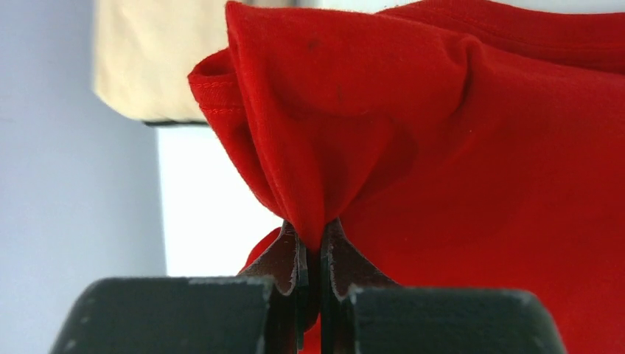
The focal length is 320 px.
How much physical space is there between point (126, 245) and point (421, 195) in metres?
0.480

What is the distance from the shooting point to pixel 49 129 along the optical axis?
1.294 feet

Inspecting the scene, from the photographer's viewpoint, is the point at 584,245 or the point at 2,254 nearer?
the point at 584,245

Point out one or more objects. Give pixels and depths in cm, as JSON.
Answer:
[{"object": "red t-shirt", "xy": [457, 147], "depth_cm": 16.6}, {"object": "folded tan t-shirt", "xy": [158, 60], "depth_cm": 29.4}]

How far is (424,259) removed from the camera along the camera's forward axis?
0.585 feet

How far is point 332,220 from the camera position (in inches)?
4.94

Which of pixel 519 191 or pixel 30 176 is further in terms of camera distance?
pixel 30 176

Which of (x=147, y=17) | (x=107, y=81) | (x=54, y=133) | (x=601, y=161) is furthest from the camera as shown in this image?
(x=54, y=133)

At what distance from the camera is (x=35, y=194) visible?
393 mm

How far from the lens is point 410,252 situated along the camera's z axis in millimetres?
178

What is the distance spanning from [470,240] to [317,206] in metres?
0.107

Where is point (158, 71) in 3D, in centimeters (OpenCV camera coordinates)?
(-15.0, -10.1, 29.6)

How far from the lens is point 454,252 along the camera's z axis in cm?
17.7

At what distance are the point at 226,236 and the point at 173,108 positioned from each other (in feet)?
0.494

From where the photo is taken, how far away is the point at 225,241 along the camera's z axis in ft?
1.199

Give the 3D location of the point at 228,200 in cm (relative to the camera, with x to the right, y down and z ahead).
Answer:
(-10.0, 2.2, 35.2)

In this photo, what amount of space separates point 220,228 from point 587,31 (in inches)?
13.80

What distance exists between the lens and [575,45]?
0.524 feet
